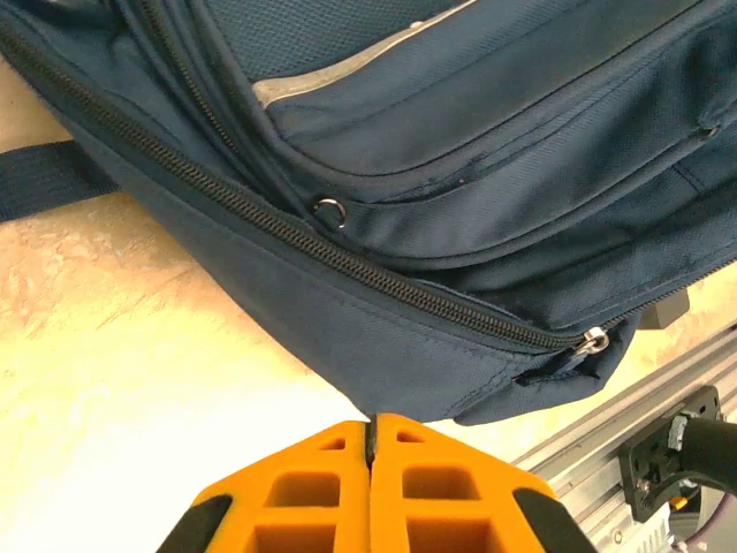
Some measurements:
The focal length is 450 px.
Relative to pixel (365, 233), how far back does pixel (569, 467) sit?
Approximately 19.8 cm
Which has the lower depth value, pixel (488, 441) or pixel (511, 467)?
Pixel (511, 467)
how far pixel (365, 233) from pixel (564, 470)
Approximately 30.2 cm
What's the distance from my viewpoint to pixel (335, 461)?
Approximately 7.2 cm
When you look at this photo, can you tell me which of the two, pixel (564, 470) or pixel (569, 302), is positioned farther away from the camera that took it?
Pixel (564, 470)
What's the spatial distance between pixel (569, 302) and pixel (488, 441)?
Approximately 16.9 cm
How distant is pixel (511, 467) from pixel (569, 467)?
Approximately 34.5 cm
